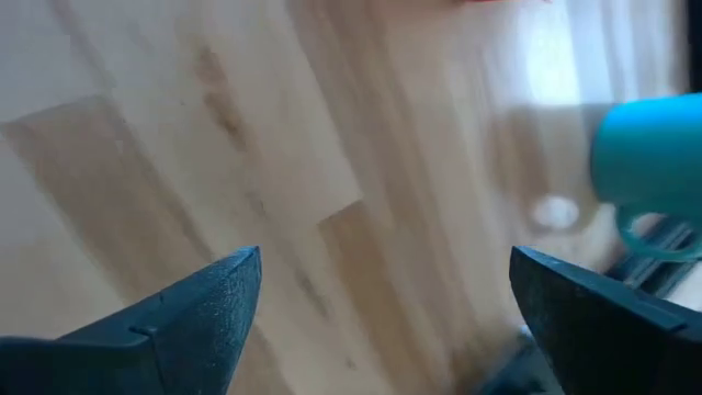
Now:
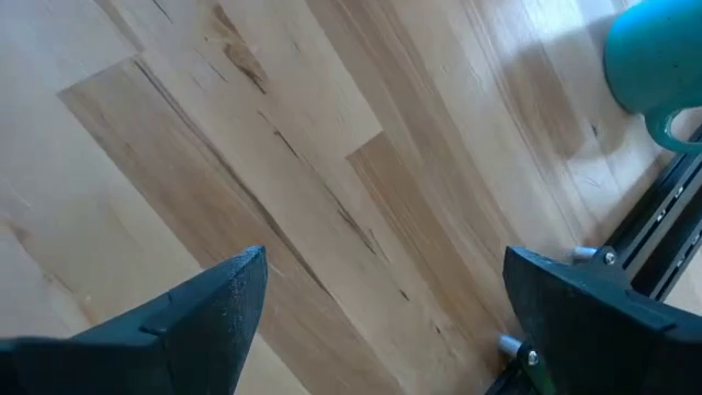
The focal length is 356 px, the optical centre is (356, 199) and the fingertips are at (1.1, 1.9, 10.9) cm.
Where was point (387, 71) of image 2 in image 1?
[377, 137]
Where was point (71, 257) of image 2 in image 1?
out of view
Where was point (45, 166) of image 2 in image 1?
out of view
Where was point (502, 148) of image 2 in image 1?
[475, 222]
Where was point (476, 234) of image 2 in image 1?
[435, 313]
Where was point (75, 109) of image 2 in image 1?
[19, 145]
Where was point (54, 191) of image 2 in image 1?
out of view
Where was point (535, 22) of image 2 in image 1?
[533, 87]
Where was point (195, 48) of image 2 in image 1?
[173, 93]
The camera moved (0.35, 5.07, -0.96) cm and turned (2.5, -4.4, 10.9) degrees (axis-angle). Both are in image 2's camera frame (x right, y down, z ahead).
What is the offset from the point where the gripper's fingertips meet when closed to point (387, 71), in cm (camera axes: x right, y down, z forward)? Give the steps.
Same point in image 1: (377, 137)
Lens distortion: small
With the camera's turn undone = (377, 137) rotated by (-2.5, 4.4, -10.9) degrees = (394, 147)
Disparity in y = 147 − 71 = 76 px
Pixels from centre = 147 − 199 = -52 px
Depth = (focal length × move down − pixels from centre × move ahead) ÷ disparity = (356 × 5.07 − (-52) × (-0.96)) ÷ 76 = (1804.92 − 49.92) ÷ 76 = 1755 ÷ 76 = 23.1 cm
Right of the camera = (x − centre x) × depth ÷ focal length = (387 − 356) × 23.1 ÷ 356 = 2.0 cm
Down from the camera = (y − centre y) × depth ÷ focal length = (71 − 199) × 23.1 ÷ 356 = -8.3 cm
From the fingertips = (right, down, depth) − fingertips = (2.0, -8.3, 23.1) − (1.1, 1.9, 10.9) = (0.9, -10.2, 12.2) cm
Between the fingers? no
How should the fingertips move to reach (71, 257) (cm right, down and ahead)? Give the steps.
Same point in image 1: out of view, so can't triangulate
Depth ≈ 16.0 cm
Right of the camera ≈ -13.0 cm
Down from the camera ≈ 2.6 cm
From the fingertips = (right, down, depth) − fingertips = (-13.0, 2.6, 16.0) − (1.1, 1.9, 10.9) = (-14.1, 0.7, 5.1) cm
Between the fingers? no
